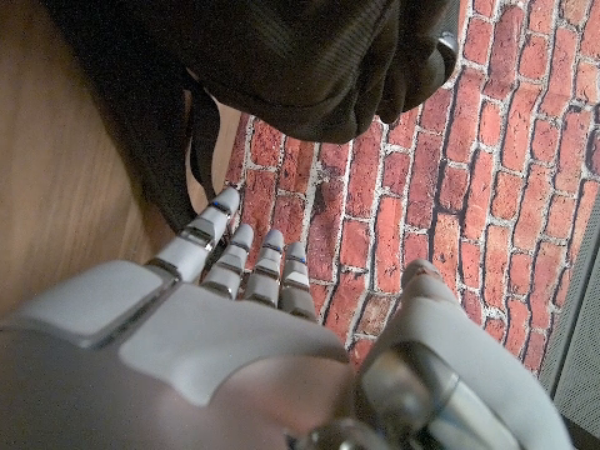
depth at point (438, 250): 59.1cm
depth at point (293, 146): 54.8cm
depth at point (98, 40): 12.1cm
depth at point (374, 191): 57.0cm
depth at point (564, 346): 121.4cm
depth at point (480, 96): 61.1cm
